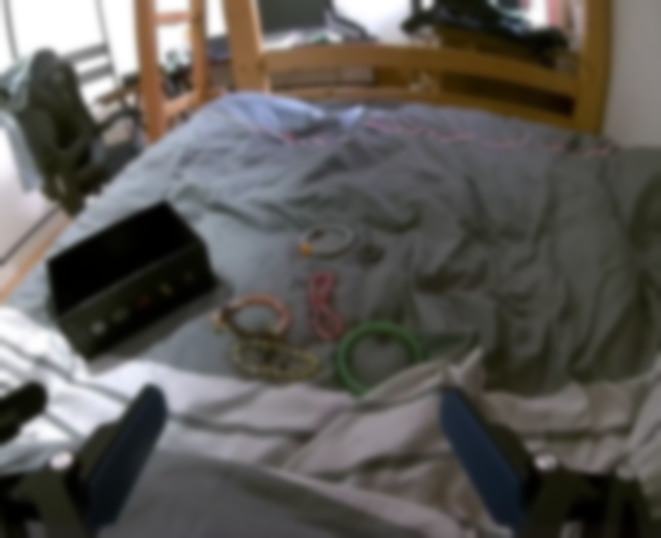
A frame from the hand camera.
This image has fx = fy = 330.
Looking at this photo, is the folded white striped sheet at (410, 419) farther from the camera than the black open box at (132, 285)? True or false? false
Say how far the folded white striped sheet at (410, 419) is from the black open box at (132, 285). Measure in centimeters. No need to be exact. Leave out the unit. 27
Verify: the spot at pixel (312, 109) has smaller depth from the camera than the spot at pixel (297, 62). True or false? true
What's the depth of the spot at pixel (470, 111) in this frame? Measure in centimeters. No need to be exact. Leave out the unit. 67
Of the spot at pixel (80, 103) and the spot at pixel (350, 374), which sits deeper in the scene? spot at pixel (80, 103)
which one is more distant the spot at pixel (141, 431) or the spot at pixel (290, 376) spot at pixel (290, 376)
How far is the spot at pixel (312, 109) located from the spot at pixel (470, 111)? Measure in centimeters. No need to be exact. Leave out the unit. 37
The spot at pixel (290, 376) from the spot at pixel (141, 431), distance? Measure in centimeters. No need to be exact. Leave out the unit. 19
